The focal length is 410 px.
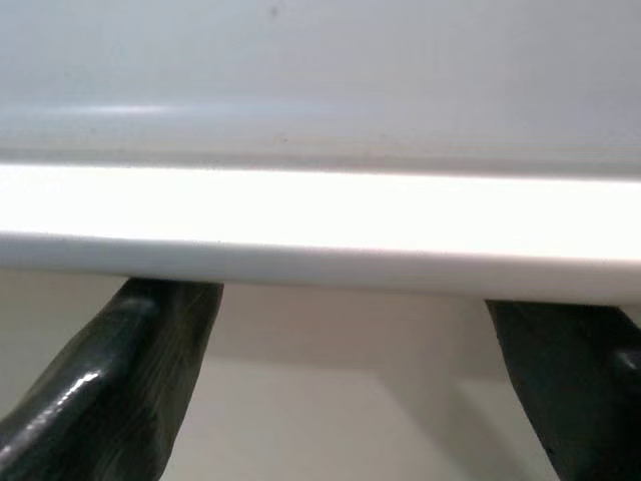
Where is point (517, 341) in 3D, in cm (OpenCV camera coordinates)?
(3.9, 2.1, 7.8)

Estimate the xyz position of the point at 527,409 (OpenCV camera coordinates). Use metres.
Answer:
(0.041, 0.034, 0.078)

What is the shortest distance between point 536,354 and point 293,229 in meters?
0.051

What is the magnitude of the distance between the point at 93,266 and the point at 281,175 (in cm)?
3.6

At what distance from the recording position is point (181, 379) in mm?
74

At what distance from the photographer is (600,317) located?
64 millimetres

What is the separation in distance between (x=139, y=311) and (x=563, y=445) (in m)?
0.076

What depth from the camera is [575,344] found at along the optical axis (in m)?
0.065

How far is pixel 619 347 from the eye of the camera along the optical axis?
0.194ft

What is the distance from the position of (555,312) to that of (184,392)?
0.070 meters

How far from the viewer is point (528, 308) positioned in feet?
0.243

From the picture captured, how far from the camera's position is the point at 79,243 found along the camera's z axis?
2.61 inches

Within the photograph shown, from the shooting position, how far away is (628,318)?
64 mm

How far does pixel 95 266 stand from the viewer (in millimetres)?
68

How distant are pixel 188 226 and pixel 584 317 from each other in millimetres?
67

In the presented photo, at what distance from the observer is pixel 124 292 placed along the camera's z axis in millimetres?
66

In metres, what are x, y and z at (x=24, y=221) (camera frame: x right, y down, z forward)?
(-0.051, -0.002, 0.069)
